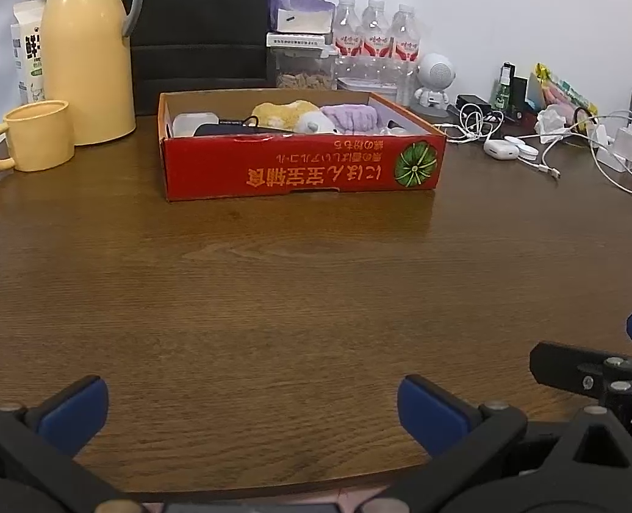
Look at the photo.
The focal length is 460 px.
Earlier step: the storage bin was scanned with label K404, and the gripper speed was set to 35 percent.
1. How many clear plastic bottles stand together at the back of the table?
There are three clear plastic bottles.
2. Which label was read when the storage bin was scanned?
The storage bin's label was K404.
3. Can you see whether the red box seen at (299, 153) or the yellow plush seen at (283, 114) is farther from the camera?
The yellow plush
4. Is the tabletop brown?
Yes, the tabletop is brown.
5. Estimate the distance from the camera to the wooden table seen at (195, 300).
33 cm
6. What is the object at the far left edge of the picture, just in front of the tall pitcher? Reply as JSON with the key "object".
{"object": "mug"}
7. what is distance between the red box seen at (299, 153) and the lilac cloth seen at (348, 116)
19 cm
